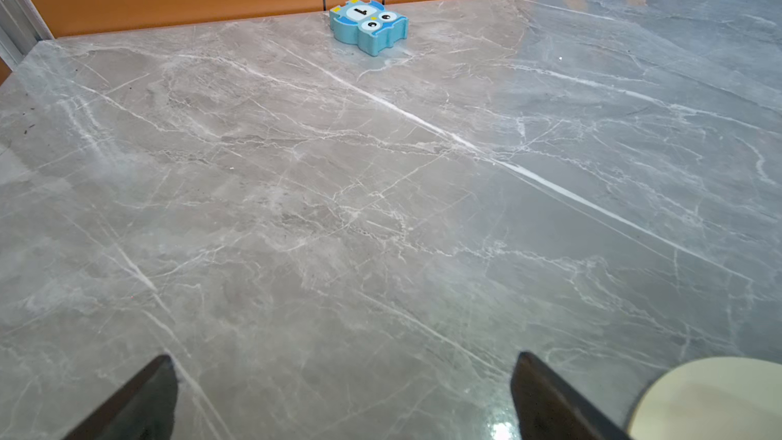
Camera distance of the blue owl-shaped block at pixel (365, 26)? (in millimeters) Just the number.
320

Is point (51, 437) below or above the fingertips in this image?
below

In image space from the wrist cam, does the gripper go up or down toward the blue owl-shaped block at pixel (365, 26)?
up

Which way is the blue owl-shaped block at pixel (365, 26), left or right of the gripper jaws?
right

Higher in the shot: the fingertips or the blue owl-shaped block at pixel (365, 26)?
the blue owl-shaped block at pixel (365, 26)

